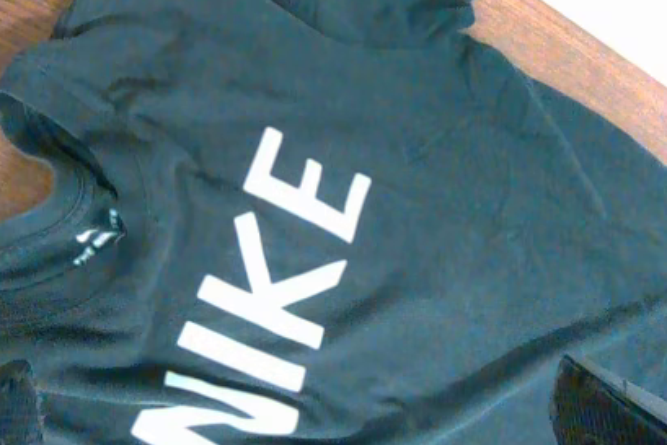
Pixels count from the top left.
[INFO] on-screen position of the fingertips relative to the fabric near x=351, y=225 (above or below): Below
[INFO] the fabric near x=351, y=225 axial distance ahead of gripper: 245 millimeters
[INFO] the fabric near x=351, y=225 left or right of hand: Right
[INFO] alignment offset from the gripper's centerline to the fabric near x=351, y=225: Right: 36 millimeters / down: 101 millimeters
